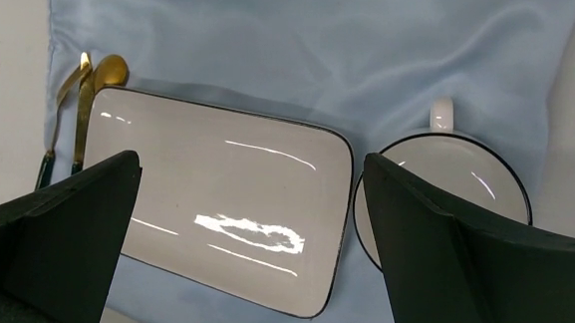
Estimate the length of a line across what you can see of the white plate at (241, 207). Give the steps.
True size ≈ 15.2 cm
Edges: (195, 280), (229, 110)
Size in the image = √((229 - 195)² + (280 - 110)²) = 173 px
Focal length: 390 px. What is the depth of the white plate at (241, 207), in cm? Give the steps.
Depth = focal length · true size / size in the image = 390 · 15.2 / 173 = 34.3 cm
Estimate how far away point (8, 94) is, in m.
0.446
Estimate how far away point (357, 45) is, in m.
0.300
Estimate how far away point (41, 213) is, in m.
0.088
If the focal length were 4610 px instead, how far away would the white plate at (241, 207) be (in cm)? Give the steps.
Depth = focal length · true size / size in the image = 4610 · 15.2 / 173 = 405.0 cm
